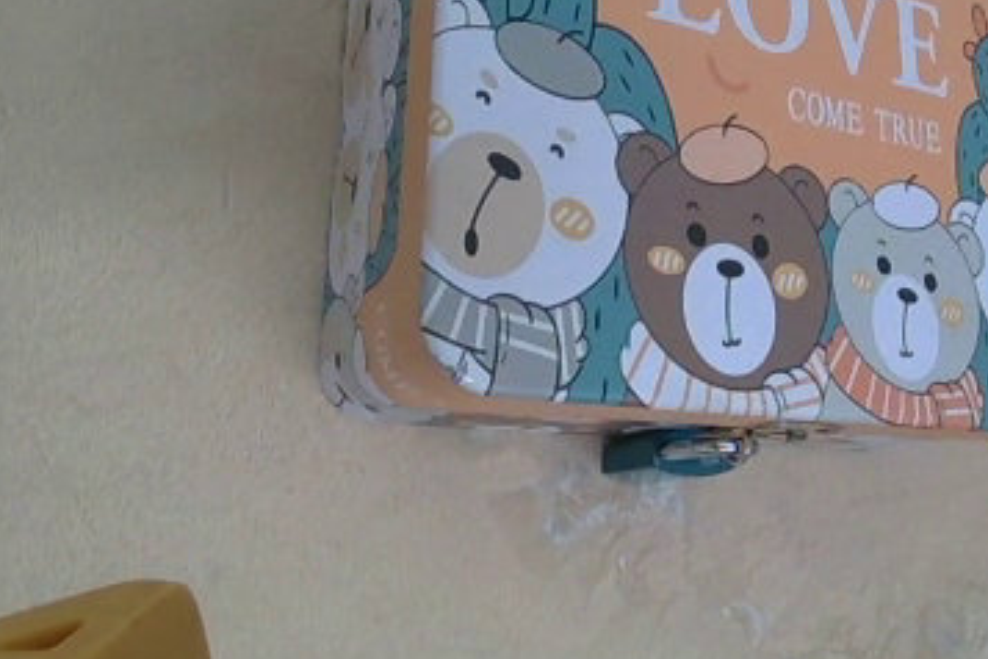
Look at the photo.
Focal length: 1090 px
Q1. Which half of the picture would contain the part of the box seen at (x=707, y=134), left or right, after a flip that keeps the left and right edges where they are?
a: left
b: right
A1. b

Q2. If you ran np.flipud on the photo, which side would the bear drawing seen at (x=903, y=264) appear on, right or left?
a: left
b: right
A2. b

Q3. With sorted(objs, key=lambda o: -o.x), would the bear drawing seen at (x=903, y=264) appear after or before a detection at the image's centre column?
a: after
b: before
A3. b

